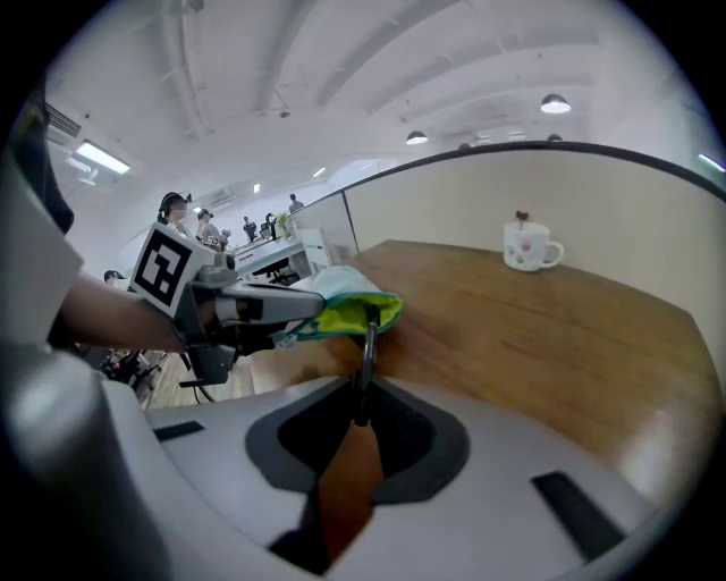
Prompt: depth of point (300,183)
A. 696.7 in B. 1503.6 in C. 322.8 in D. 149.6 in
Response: D

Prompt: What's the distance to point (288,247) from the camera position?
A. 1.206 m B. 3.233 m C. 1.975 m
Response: A

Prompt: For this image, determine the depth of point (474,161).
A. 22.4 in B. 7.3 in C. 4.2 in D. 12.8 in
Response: D

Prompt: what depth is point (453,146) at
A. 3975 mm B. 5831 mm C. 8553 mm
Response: A

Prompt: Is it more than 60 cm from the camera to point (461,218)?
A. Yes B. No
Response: B

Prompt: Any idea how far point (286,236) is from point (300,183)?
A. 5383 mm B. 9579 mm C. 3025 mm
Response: C

